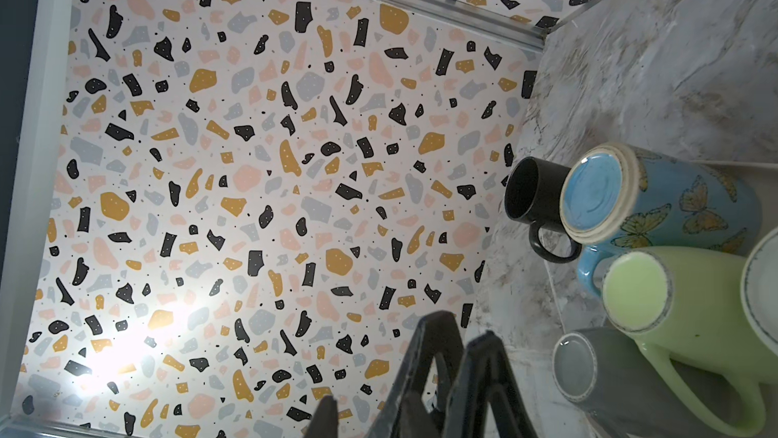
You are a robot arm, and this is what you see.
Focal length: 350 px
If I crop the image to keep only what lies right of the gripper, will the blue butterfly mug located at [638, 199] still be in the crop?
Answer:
yes
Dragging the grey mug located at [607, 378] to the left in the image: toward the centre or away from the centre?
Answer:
toward the centre
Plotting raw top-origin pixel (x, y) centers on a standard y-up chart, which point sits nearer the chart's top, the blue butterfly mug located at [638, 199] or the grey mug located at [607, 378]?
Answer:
the grey mug
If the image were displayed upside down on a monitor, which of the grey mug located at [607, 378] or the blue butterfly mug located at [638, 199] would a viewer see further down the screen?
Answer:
the blue butterfly mug
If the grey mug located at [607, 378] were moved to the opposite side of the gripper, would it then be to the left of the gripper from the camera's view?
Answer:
yes
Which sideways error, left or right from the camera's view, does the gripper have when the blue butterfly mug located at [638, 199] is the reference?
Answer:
left
